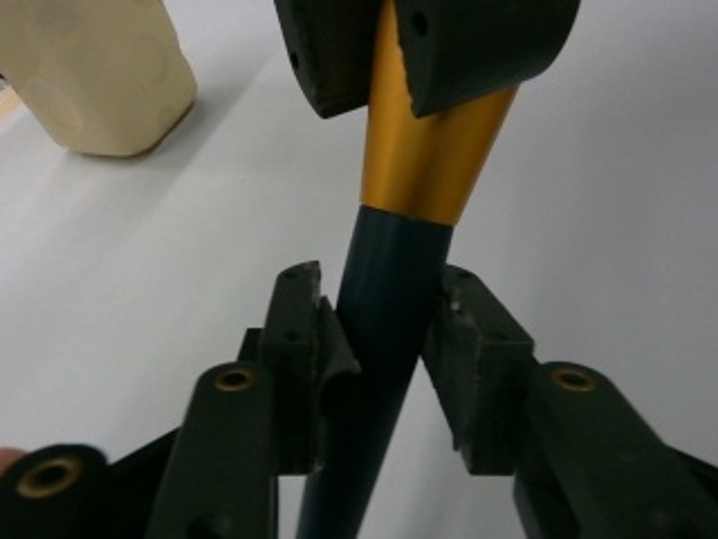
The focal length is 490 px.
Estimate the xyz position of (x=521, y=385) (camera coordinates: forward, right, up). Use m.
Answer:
(0.070, 0.023, -0.016)

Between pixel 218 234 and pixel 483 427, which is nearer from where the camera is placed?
pixel 483 427

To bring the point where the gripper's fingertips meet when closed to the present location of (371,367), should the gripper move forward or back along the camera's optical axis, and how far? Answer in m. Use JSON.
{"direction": "back", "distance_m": 0.032}

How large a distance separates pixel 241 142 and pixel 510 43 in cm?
25.5

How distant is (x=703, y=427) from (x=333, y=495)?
130 millimetres

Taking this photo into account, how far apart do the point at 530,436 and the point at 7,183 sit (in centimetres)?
36.2

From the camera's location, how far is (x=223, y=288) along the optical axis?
8.77 inches

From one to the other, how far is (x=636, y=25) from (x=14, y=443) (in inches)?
15.85

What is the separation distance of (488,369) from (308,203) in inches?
7.61

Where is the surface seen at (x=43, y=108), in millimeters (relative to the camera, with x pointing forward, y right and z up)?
(279, -188, 96)

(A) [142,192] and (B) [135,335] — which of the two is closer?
(B) [135,335]

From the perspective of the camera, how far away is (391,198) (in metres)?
0.072

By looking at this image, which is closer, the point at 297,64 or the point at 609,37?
the point at 297,64

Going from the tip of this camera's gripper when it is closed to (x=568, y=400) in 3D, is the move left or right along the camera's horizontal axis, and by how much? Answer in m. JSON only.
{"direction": "right", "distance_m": 0.022}

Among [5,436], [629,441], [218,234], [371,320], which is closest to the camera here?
[629,441]

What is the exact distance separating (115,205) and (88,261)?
4.3 centimetres

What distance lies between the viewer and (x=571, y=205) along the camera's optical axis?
0.223 meters

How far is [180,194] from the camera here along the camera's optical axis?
0.895ft

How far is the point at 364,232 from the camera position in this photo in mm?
76

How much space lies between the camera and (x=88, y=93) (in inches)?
10.29

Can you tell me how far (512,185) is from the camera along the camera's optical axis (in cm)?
23.7

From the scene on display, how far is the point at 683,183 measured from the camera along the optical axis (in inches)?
8.76

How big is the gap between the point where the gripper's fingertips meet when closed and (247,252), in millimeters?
135

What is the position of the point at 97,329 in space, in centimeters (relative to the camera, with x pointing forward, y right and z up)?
(21.8, -12.1, -2.8)

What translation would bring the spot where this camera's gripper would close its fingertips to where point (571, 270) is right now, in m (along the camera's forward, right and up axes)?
(0.087, 0.081, 0.007)

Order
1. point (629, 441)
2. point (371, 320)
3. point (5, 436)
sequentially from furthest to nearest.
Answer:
point (5, 436) → point (371, 320) → point (629, 441)

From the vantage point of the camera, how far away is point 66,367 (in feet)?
0.679
